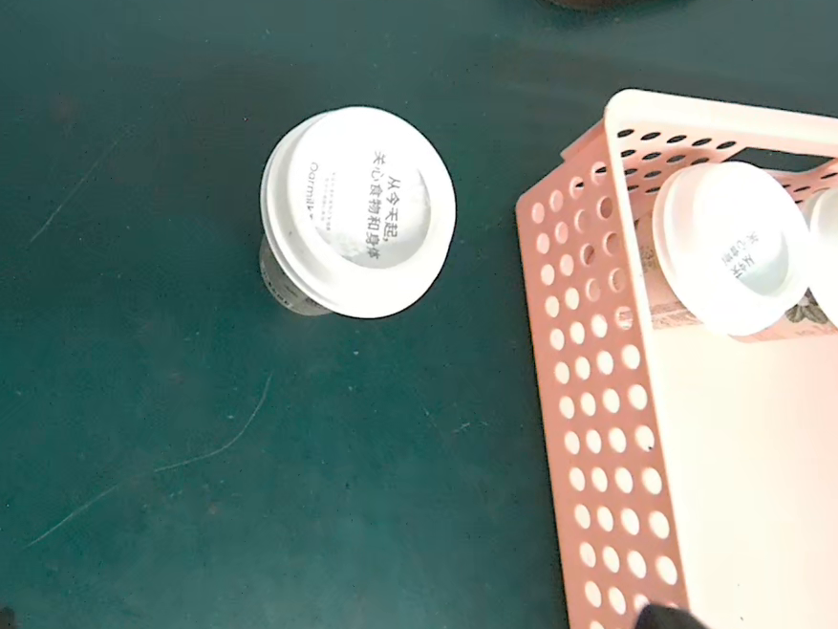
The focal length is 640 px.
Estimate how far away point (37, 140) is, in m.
0.272
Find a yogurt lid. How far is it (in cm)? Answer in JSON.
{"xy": [728, 217], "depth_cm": 27.4}
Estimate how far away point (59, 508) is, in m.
0.241
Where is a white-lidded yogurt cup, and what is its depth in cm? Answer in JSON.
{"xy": [358, 206], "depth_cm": 23.4}
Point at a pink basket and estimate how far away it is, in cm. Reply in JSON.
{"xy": [829, 492], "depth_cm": 34.9}
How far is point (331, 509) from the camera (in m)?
0.271
